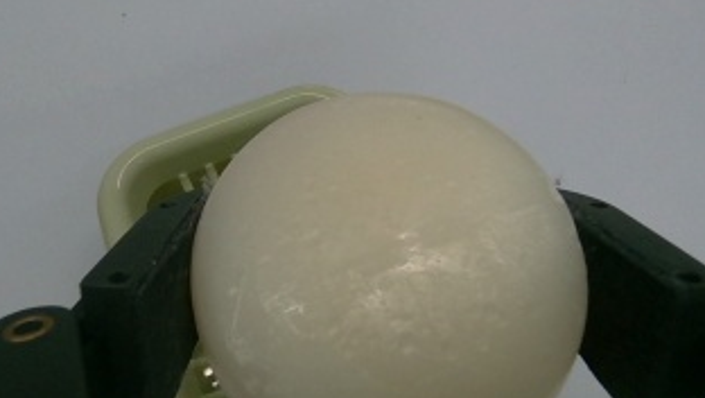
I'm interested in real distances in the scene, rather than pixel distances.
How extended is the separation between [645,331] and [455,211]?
3.3 cm

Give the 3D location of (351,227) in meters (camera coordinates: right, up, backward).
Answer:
(0.000, -0.004, -0.072)

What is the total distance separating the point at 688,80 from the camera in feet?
0.681

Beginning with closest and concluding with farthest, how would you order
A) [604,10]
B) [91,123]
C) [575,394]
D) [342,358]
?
[342,358] → [575,394] → [91,123] → [604,10]

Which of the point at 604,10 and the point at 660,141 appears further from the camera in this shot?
the point at 604,10

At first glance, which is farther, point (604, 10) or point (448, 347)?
point (604, 10)

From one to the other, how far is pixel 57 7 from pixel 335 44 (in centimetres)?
12.3

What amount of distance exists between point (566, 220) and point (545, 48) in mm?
153

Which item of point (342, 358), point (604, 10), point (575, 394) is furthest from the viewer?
point (604, 10)

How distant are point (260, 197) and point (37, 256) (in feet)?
0.411

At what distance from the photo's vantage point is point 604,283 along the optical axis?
0.082m

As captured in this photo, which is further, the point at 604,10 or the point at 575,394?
the point at 604,10

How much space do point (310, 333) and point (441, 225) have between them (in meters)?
0.024

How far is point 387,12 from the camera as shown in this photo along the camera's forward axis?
21.4 cm

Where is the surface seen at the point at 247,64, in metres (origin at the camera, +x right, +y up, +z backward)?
(-0.043, 0.055, -0.198)

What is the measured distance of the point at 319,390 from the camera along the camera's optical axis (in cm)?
6.6

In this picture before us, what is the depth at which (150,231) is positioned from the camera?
7.9 centimetres

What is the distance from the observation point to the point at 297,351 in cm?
6.7

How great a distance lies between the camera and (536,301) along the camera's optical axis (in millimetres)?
73

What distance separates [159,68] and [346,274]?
160mm

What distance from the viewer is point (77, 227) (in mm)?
164

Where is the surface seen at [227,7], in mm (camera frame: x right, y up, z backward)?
(-55, 83, -210)

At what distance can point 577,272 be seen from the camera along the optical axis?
79 mm
